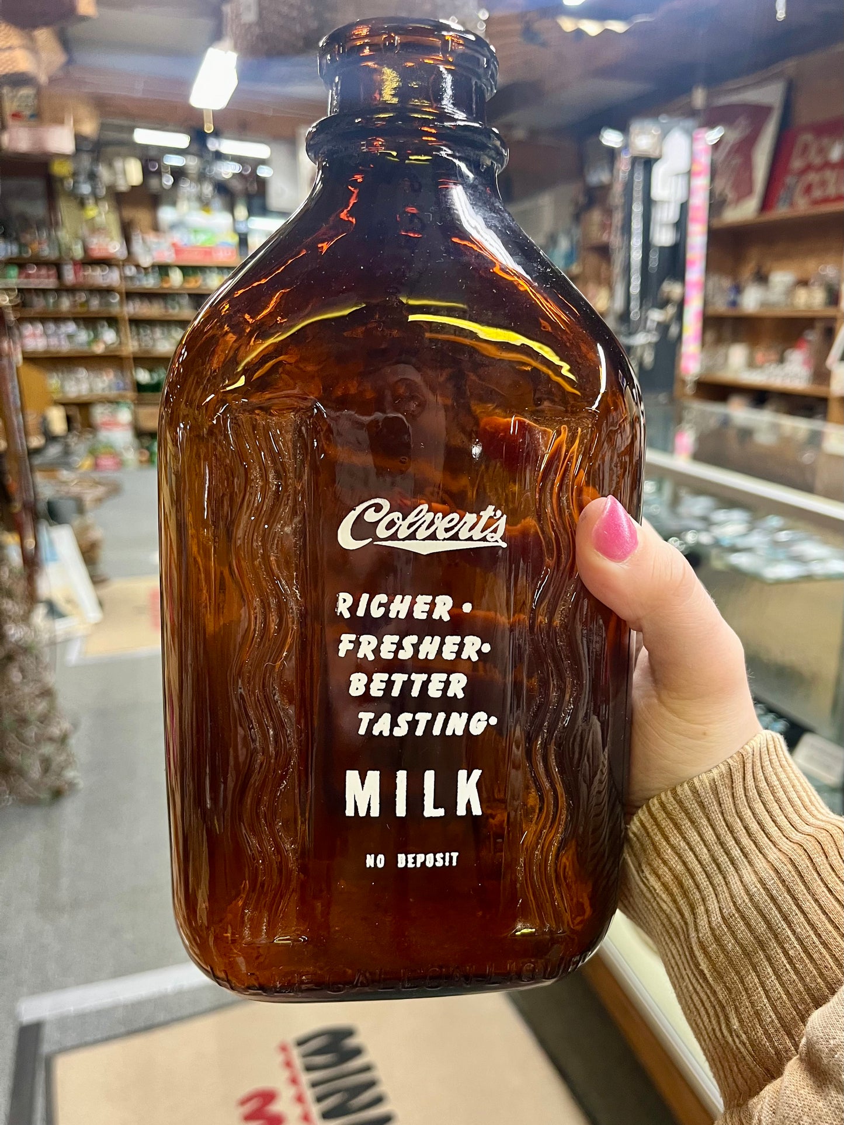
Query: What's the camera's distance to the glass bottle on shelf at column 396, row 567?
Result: About 31.2 centimeters
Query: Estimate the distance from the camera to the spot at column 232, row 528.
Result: About 31.6 centimeters
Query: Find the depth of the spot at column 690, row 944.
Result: About 37.9 centimeters
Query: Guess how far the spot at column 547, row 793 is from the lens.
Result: About 33.5 centimeters
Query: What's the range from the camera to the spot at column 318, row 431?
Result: About 30.9 centimeters
